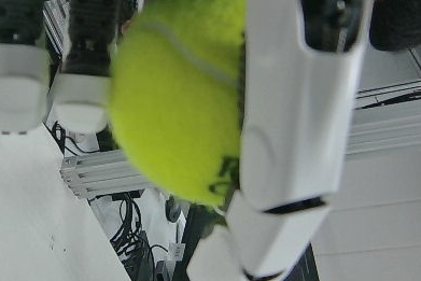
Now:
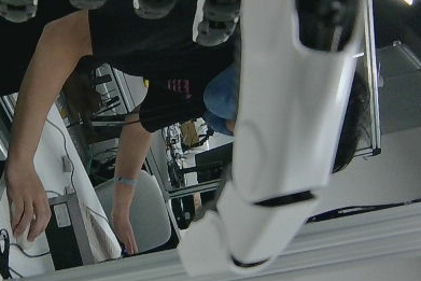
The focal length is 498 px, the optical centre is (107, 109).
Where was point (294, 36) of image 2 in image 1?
on the gripper
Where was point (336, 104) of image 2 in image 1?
on the gripper
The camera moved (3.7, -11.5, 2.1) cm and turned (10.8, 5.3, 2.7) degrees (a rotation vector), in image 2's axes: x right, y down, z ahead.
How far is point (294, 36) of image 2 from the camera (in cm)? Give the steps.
Same point in image 1: it moves with the camera, so can't triangulate
Depth ≈ 8.4 cm
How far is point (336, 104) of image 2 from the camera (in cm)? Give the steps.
Same point in image 1: it moves with the camera, so can't triangulate
Depth ≈ 9.8 cm
